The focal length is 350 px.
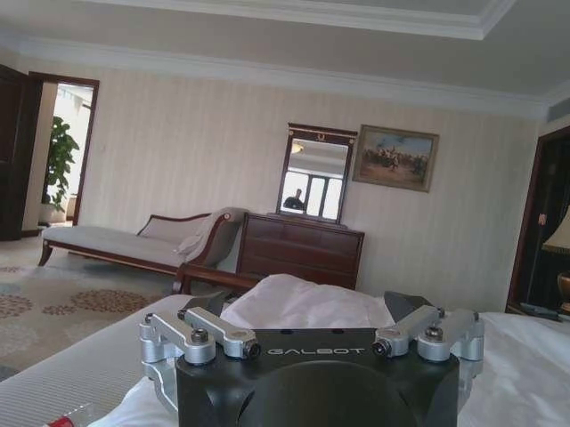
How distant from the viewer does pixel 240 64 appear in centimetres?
373.0

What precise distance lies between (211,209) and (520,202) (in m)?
3.115

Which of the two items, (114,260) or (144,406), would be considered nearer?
(144,406)

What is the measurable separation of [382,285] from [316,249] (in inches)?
35.19

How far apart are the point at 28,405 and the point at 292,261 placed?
2516 mm

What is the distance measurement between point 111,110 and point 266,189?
6.477 feet

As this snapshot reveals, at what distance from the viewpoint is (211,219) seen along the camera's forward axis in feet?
10.316

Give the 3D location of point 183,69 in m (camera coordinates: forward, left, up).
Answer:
(3.814, 1.124, 1.609)

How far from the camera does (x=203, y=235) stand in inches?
123.73

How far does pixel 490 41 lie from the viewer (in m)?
2.592

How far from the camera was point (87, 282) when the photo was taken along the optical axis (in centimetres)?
303.3

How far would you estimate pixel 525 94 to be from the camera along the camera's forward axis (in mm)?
3364

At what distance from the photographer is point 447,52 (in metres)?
2.830

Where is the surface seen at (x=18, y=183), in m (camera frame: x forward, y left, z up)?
(3.997, 3.071, 0.386)

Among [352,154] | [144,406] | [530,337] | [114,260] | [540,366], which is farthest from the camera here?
[352,154]

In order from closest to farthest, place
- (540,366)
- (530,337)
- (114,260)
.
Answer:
(540,366)
(530,337)
(114,260)

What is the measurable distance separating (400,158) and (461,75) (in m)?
0.913

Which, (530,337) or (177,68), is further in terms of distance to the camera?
(177,68)

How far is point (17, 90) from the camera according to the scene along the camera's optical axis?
12.579ft

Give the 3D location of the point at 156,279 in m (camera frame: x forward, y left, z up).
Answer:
(3.443, 1.276, -0.614)

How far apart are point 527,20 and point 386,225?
196.6 cm

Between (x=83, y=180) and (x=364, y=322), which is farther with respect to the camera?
(x=83, y=180)

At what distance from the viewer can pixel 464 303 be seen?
3.462 metres
